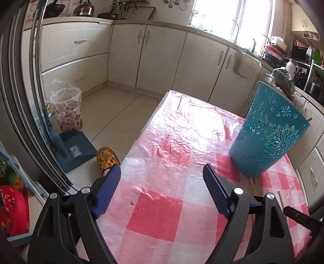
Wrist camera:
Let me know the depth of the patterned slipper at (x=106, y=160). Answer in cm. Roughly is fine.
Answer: 53 cm
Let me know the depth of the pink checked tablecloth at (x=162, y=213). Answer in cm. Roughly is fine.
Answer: 12 cm
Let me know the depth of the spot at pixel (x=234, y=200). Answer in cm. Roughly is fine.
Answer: 6 cm
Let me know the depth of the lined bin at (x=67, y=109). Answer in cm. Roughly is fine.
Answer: 56 cm
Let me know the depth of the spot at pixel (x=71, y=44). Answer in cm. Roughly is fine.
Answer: 57 cm
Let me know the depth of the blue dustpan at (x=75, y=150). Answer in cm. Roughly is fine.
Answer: 61 cm
